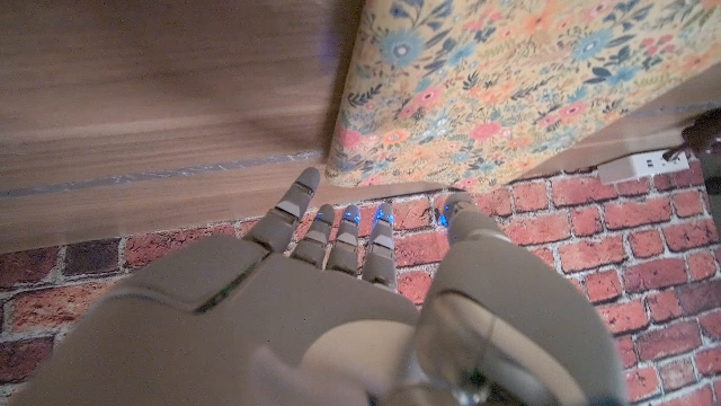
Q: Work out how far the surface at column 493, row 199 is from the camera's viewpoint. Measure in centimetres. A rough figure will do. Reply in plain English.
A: That's 56 centimetres.
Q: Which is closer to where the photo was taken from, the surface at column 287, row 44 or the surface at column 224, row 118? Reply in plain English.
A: The surface at column 287, row 44 sits closer.
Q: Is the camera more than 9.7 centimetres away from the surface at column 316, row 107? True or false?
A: true
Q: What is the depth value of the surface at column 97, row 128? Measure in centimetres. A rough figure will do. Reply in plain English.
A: Close to 15 centimetres.
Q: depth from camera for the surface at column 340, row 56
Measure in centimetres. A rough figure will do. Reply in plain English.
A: It's about 13 centimetres away.
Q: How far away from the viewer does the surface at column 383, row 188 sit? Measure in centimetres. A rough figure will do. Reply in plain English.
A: The surface at column 383, row 188 sits about 45 centimetres away.
